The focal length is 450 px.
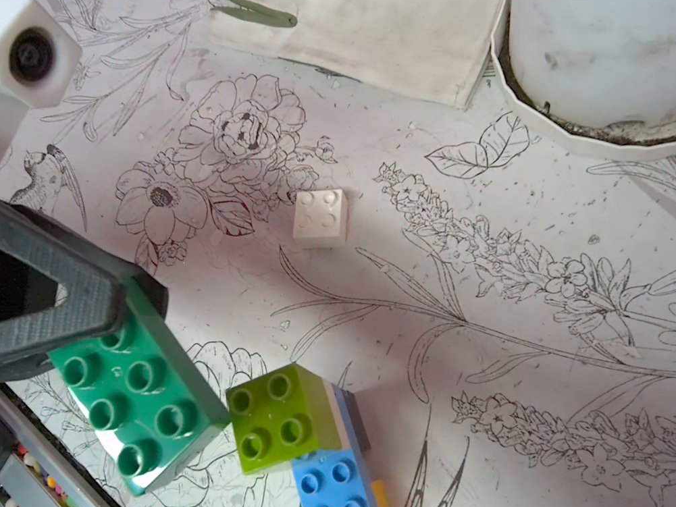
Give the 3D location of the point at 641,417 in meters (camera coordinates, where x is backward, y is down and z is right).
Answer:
(-0.244, 0.080, 0.155)

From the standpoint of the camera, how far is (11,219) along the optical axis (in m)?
0.13

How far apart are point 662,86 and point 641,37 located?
39 millimetres

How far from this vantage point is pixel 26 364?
16.5 centimetres

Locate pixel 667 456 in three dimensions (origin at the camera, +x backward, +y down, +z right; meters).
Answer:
(-0.235, 0.095, 0.163)

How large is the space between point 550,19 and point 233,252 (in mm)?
230

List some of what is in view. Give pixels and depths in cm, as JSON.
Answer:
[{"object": "round white plastic plant pot", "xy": [647, 21], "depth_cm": 22.1}, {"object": "half-built brick giraffe", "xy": [275, 420], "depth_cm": 16.8}, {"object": "loose square white brick", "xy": [321, 217], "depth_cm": 30.4}, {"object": "long dark green studded brick", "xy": [141, 412], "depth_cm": 12.9}, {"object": "floral-print table", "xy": [576, 385], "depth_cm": 25.5}]

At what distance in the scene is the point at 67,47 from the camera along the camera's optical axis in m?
0.18

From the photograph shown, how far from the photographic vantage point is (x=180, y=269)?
0.34 m

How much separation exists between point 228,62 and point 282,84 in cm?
6.1

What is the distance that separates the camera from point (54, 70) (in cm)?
18.2

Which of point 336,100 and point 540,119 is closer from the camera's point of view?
point 540,119

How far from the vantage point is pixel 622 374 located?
253 mm

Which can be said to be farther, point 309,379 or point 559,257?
point 559,257

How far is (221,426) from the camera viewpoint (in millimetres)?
133

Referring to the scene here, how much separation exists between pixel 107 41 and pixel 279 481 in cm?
41.7

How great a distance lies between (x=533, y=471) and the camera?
0.24 metres

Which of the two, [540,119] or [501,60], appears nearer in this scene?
[540,119]
